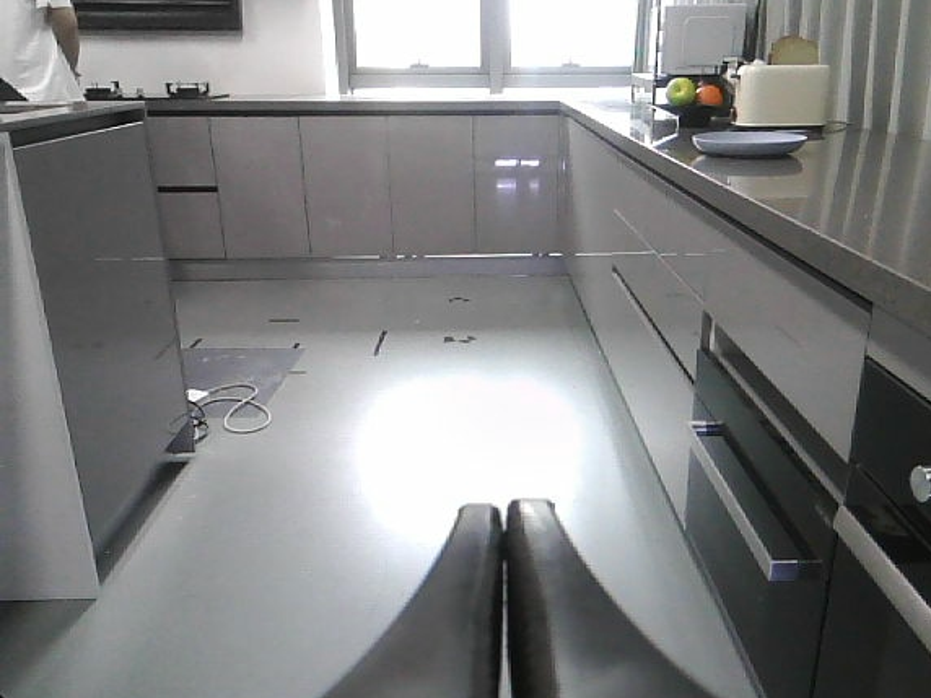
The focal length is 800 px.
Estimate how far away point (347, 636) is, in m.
1.47
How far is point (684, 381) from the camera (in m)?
1.63
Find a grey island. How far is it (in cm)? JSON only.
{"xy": [100, 314], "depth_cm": 166.5}
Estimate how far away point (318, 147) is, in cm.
375.1
